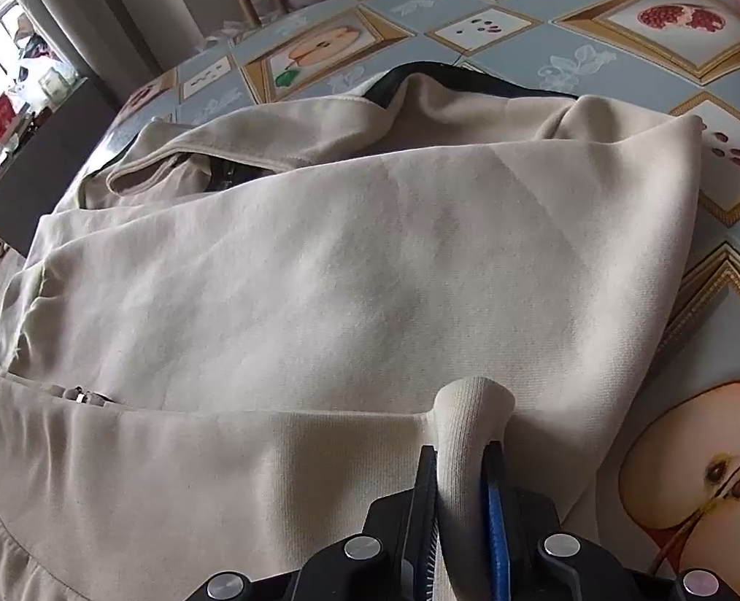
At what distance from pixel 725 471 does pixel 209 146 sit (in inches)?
10.19

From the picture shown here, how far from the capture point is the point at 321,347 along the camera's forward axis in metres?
0.151

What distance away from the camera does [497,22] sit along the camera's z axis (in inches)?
10.78

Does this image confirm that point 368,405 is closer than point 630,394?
No

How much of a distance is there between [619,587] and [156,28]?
185.1cm

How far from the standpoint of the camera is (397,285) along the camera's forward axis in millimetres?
153

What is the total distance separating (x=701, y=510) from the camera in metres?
0.087

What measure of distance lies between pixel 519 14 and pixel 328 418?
0.309m

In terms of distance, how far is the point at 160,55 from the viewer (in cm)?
140.7

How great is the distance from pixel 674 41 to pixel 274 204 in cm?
24.3

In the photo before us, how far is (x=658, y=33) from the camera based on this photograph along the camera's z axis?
0.649ft

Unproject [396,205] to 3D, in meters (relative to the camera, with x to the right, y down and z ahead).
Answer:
(0.009, -0.035, 0.164)

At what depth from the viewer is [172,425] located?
0.496ft

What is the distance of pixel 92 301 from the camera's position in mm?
249

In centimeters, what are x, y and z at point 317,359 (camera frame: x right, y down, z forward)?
(-1.8, 2.0, 14.9)

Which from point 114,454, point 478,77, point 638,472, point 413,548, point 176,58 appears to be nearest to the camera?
point 413,548

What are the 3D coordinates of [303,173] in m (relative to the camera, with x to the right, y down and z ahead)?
(-0.030, -0.056, 0.190)

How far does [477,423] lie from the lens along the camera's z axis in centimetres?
10.7

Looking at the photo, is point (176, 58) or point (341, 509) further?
point (176, 58)

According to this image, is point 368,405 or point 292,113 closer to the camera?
point 368,405

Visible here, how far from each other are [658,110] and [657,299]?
0.117 meters

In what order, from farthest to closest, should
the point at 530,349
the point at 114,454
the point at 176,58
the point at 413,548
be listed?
1. the point at 176,58
2. the point at 114,454
3. the point at 530,349
4. the point at 413,548

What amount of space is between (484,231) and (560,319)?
42 mm
